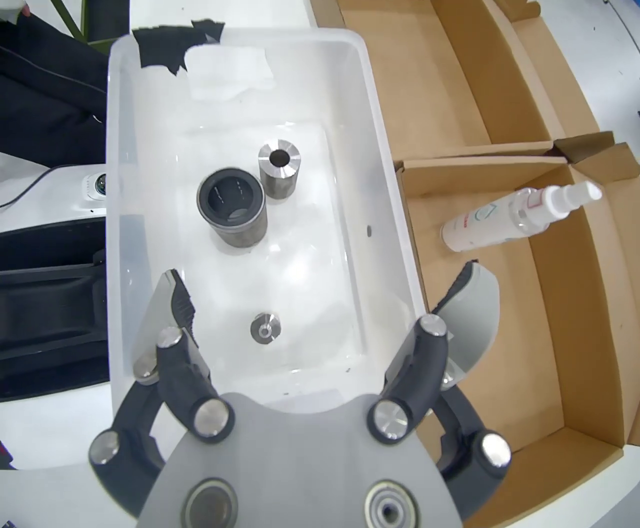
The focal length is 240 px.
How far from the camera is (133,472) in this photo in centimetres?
6.0

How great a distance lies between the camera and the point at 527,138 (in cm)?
26.5

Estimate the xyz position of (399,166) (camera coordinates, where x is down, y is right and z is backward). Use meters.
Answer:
(-0.080, 0.079, -0.213)

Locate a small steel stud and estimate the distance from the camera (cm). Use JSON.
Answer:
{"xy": [266, 327], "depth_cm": 19.5}

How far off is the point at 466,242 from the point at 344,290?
0.138 metres

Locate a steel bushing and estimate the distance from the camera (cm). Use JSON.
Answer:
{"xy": [279, 170], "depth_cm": 21.1}

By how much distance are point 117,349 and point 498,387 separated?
358 mm

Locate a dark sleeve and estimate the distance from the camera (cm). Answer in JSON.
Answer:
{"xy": [231, 205], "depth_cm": 22.2}

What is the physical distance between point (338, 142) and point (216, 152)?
135 mm

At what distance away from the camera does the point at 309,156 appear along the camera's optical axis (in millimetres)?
272

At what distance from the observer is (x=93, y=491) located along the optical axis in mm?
391

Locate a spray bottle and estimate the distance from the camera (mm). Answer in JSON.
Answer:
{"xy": [505, 220], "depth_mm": 195}

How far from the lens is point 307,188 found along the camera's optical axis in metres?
0.266

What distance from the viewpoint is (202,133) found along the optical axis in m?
0.260

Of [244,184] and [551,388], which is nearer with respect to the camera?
[244,184]

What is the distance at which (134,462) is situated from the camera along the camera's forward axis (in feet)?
0.203

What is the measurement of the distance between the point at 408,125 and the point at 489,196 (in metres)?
0.136

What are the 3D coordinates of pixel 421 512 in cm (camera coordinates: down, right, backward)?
(5.0, 2.2, -4.3)

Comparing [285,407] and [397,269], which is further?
[285,407]

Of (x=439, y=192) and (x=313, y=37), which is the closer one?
(x=313, y=37)

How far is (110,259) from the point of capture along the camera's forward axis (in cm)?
14.1

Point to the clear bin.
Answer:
[382,149]
